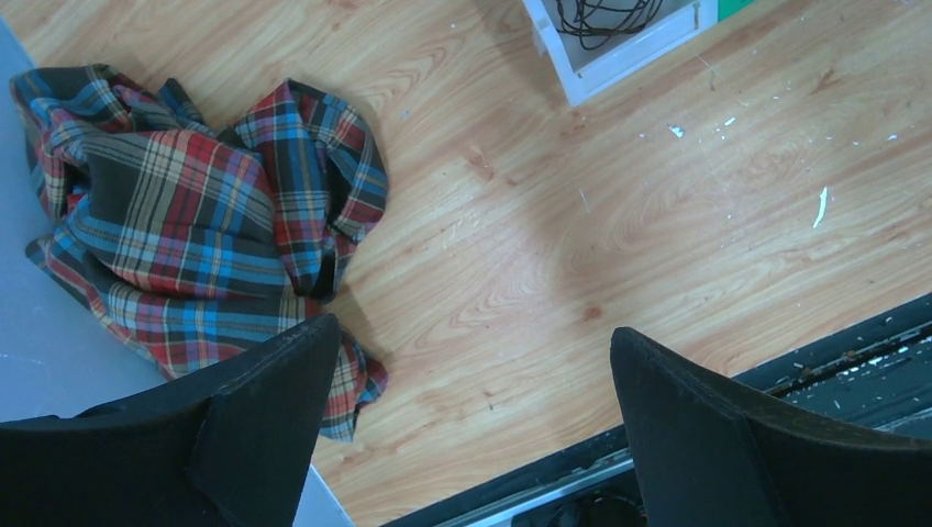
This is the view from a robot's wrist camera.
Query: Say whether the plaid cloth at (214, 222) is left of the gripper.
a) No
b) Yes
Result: b) Yes
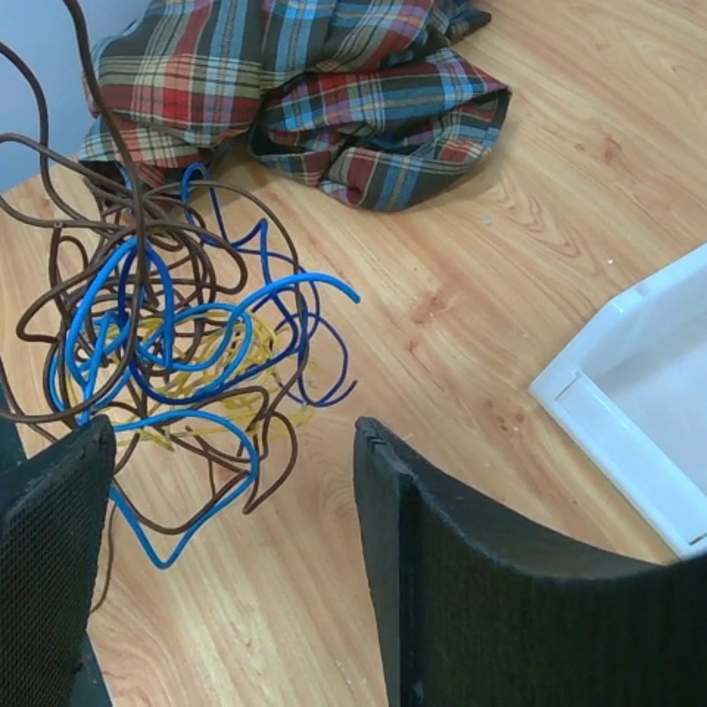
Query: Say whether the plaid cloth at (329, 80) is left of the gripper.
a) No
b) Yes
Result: a) No
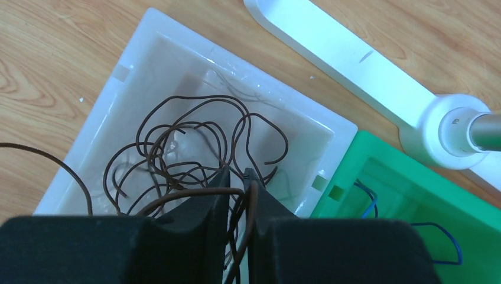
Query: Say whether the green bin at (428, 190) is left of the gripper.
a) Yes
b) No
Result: b) No
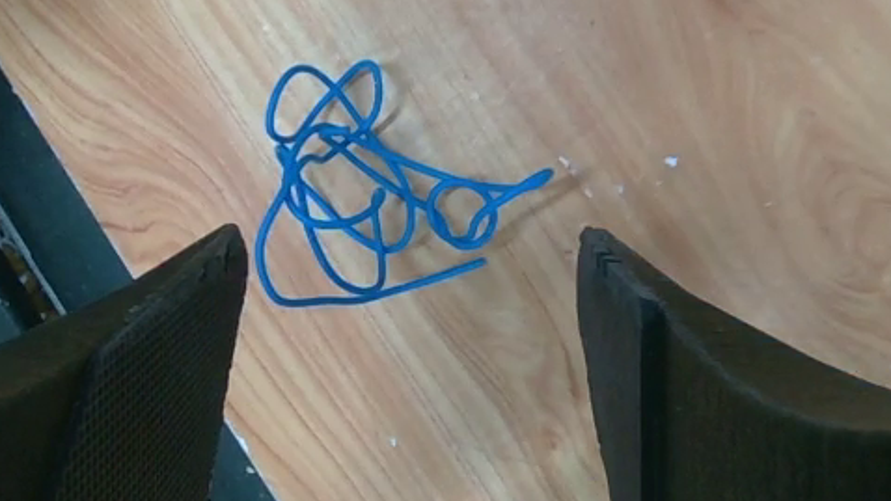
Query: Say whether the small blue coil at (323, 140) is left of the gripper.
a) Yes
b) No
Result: a) Yes
